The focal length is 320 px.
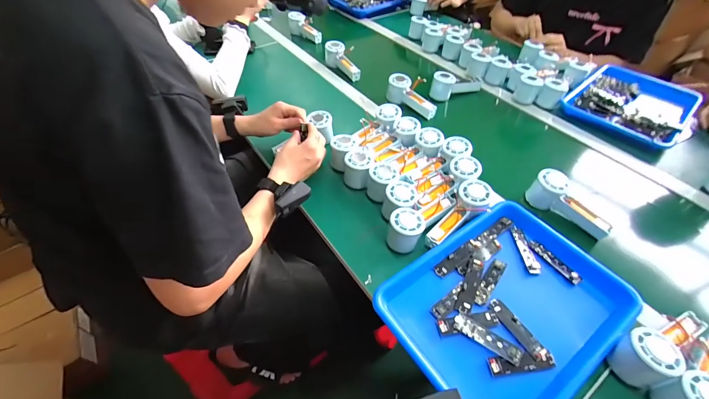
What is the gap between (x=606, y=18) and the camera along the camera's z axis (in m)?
1.072

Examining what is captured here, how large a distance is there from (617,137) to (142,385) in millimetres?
1605

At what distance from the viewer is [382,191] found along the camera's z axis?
0.598m

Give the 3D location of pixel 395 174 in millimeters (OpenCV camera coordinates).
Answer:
(78, -48, 613)

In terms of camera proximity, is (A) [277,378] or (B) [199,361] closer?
(B) [199,361]

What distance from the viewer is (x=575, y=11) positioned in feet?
3.765

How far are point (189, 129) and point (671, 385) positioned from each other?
608 millimetres

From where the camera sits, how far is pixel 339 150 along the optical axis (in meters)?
0.647

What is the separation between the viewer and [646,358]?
0.392 m

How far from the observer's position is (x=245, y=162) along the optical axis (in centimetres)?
80.4

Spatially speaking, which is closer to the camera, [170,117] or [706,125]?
[170,117]

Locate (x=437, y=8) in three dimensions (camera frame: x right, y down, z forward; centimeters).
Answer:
(34.1, -78.4, 131.2)

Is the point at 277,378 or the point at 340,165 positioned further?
the point at 277,378

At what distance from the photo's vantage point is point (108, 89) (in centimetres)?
26.0

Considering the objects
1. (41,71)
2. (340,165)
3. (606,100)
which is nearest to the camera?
(41,71)

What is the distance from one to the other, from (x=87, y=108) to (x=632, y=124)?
1.046 m

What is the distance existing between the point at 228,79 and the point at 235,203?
60.2cm

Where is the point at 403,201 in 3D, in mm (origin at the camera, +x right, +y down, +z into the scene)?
(87, 4, 567)

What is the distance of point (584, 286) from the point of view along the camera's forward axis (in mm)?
506

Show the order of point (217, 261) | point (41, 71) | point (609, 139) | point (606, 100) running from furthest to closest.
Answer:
point (606, 100) → point (609, 139) → point (217, 261) → point (41, 71)

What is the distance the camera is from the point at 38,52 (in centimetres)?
24.4

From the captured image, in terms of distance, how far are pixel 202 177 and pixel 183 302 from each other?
0.203 meters

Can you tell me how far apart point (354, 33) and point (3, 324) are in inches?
64.29
